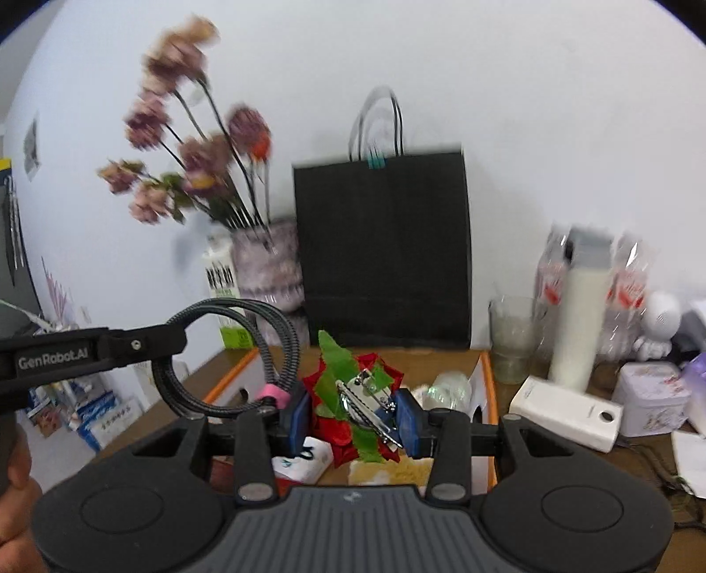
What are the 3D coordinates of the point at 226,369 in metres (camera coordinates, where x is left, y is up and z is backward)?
(0.243, -0.098, -0.584)

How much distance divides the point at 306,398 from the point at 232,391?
341 millimetres

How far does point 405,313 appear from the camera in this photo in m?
0.470

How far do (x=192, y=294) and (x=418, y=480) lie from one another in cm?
76.8

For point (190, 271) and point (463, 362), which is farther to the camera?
point (190, 271)

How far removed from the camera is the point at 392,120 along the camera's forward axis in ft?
1.488

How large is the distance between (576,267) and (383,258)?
259 mm

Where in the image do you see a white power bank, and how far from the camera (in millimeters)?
(565, 414), 327 millimeters

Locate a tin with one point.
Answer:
(652, 396)

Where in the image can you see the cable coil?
(230, 353)

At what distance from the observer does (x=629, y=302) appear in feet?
1.221

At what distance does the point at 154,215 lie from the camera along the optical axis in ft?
1.457

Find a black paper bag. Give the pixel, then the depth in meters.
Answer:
(381, 251), 0.449 meters

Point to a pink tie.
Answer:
[274,391]

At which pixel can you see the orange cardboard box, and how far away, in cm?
(486, 388), 34.6 cm

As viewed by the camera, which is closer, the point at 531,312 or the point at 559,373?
the point at 559,373

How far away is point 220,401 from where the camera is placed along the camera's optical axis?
1.280 ft

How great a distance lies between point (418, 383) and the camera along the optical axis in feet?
1.473

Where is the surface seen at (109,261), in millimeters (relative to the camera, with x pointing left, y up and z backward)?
(886, 204, -931)

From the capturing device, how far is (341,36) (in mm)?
407

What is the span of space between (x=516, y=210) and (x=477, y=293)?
0.155 m

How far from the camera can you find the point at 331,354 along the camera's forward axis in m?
0.141

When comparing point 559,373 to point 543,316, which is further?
point 543,316
